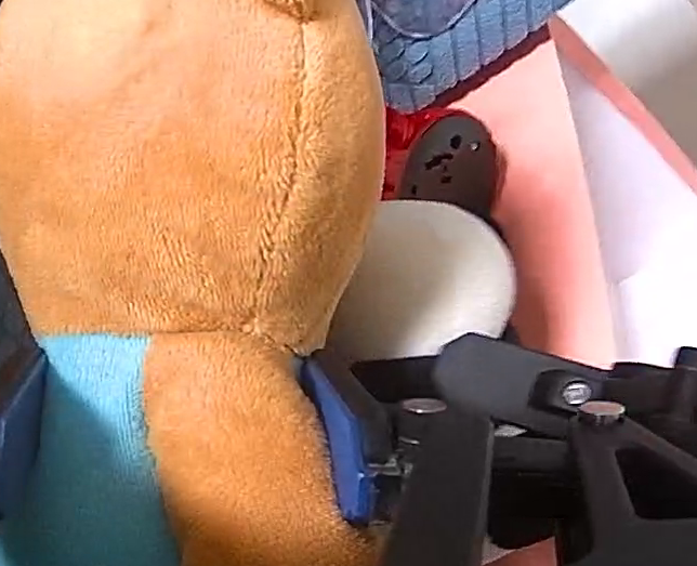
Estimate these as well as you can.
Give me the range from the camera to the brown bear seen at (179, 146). 123 millimetres
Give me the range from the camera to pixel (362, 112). 133 millimetres
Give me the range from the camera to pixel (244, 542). 117 millimetres
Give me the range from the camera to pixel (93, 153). 127 millimetres
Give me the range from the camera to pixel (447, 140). 342 millimetres
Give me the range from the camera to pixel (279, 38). 122 millimetres
